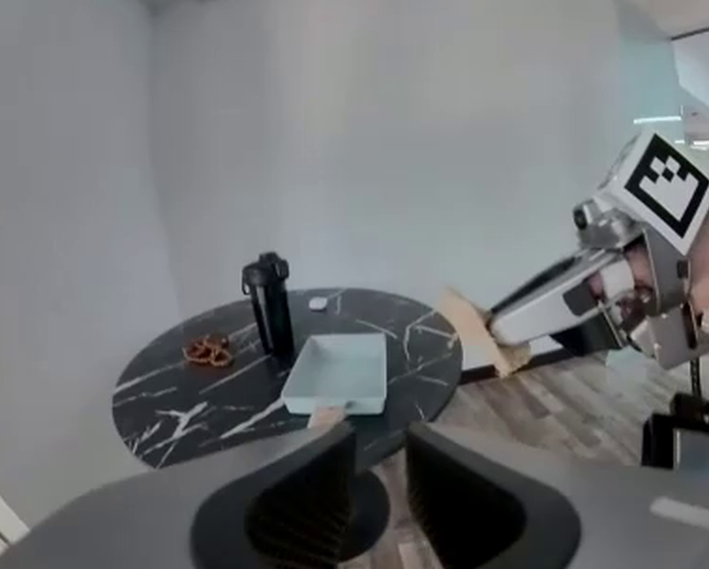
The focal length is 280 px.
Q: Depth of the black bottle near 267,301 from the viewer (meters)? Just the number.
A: 0.569
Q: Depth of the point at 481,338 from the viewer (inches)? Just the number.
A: 7.8
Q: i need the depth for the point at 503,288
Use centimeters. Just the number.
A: 132.5
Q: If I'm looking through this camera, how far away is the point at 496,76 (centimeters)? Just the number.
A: 104.3
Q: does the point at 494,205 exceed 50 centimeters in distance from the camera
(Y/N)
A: Y
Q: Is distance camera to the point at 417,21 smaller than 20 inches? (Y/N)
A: N
